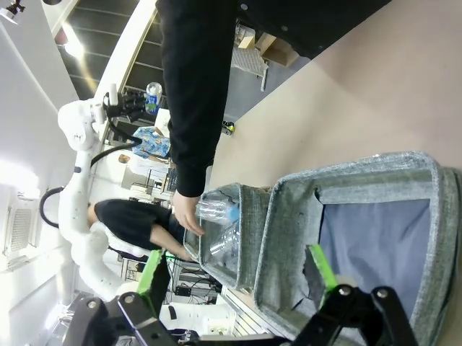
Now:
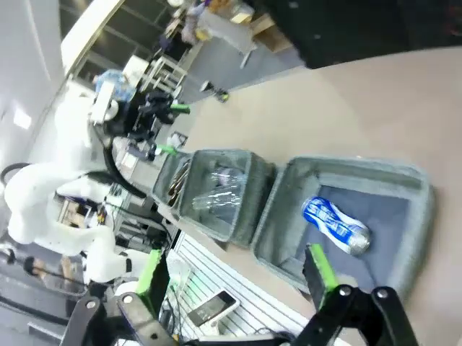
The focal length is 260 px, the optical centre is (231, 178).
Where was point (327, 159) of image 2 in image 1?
[310, 175]
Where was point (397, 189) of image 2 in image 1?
[408, 188]
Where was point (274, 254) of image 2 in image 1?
[283, 299]
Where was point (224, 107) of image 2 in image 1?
[233, 139]
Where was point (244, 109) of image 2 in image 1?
[247, 136]
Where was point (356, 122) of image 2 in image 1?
[348, 114]
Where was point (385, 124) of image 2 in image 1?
[378, 105]
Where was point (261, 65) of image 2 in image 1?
[279, 83]
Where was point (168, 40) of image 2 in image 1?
hidden
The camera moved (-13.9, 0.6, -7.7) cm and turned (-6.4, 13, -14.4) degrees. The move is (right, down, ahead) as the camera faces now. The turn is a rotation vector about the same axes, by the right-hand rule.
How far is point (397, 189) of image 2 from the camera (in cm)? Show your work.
Same point in image 1: (408, 188)
Lens distortion: too large to triangulate
Depth by eye ~ 38.1 cm
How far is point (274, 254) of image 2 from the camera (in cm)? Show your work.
Same point in image 1: (283, 299)
Lens distortion: too large to triangulate
Depth by eye ~ 50.5 cm
